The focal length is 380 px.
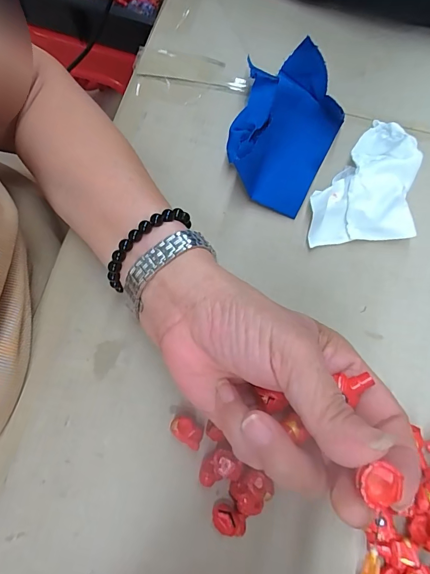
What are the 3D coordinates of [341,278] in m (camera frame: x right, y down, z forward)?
(0.089, -0.008, 0.276)

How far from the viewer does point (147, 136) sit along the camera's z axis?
0.985 ft

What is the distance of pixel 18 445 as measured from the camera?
250 mm

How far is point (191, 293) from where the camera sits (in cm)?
20.1

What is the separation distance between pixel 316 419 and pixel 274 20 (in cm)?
34.3

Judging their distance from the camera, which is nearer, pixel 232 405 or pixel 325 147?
pixel 232 405

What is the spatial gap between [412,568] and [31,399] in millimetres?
243

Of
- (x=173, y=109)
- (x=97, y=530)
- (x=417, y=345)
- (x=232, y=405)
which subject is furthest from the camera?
(x=173, y=109)

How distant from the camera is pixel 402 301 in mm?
276

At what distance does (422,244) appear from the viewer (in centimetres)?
28.3

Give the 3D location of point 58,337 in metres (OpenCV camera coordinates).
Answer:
(-0.110, 0.034, 0.267)

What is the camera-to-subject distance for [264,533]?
0.239 m

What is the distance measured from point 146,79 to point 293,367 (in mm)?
280

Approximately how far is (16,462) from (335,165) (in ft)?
0.990

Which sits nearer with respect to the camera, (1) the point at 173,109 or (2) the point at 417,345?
(2) the point at 417,345

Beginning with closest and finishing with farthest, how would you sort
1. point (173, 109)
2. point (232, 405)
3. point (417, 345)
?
1. point (232, 405)
2. point (417, 345)
3. point (173, 109)

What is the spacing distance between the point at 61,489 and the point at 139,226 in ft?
0.549

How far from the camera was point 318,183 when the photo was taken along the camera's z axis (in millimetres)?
285

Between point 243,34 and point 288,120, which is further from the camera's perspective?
point 243,34

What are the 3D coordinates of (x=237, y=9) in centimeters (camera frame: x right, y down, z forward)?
(2.2, -26.9, 33.9)

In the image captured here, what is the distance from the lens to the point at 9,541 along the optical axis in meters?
0.235

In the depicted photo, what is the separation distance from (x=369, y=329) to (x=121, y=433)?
179 mm

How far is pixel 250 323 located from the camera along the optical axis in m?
0.182
